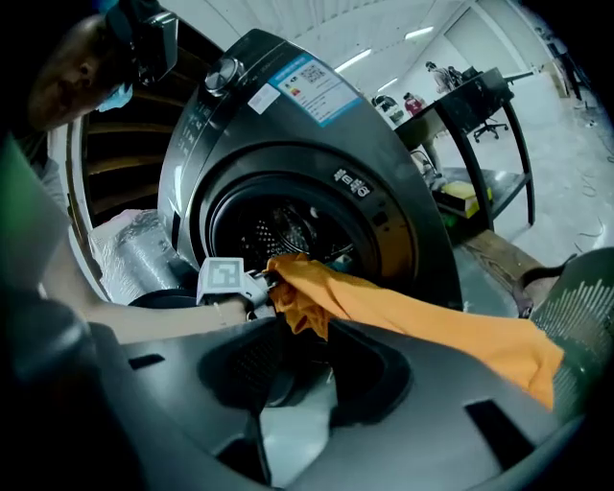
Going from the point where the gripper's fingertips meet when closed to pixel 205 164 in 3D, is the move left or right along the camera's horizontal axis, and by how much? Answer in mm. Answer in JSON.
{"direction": "left", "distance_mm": 165}

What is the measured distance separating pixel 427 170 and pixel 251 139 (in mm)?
1094

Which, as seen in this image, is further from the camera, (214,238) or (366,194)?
(214,238)

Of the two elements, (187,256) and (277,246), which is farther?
(277,246)

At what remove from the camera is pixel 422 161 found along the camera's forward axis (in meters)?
0.719

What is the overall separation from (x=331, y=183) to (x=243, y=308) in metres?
0.238

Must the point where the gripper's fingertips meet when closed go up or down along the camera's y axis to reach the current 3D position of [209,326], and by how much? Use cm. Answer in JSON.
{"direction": "down", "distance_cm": 7.1}

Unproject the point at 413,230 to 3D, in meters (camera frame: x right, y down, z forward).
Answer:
(0.155, -0.024, 0.187)

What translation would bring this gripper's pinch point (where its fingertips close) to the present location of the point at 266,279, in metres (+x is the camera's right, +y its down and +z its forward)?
(-0.072, 0.006, 0.147)

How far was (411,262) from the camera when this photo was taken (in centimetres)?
21.2

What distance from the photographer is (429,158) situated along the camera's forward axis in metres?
0.693

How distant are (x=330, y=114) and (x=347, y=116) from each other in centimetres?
2.1

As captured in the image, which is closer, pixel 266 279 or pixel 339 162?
pixel 339 162

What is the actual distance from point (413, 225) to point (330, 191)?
0.132m

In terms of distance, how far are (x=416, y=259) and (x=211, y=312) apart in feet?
1.127

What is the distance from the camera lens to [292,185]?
0.198 meters

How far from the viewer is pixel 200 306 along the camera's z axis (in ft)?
0.684

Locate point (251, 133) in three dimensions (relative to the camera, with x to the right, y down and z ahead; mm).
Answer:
(-78, -153, 158)

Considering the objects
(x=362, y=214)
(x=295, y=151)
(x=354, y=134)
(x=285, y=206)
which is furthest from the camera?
(x=285, y=206)

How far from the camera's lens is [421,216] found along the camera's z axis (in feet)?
0.576

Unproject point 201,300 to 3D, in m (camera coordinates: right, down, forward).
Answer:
(-0.179, 0.089, 0.200)

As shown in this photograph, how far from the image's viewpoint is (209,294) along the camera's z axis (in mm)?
191

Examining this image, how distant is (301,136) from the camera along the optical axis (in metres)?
0.151

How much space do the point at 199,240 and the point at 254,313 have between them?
0.733 ft

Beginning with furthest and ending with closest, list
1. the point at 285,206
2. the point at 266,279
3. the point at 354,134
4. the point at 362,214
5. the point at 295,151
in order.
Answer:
1. the point at 285,206
2. the point at 266,279
3. the point at 362,214
4. the point at 295,151
5. the point at 354,134

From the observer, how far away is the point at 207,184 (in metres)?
0.215

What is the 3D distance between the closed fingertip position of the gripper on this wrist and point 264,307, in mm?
155
